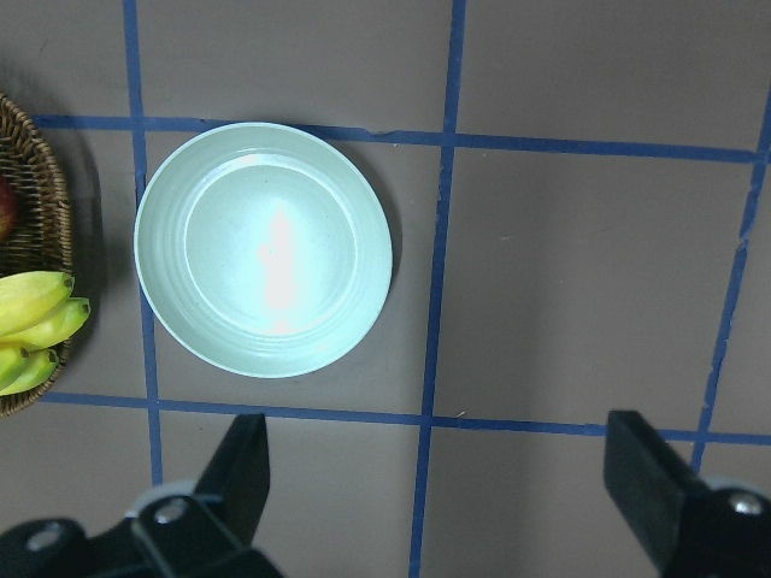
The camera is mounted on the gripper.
Operator: Starting at the middle of the photo, does the path to the plate at (263, 240) head away from or towards the right border?
Robot: away from
Operator: If the arm reached for the image centre instead of the basket at (39, 246), which way would it be off from the basket at (39, 246), left or right?
Robot: right
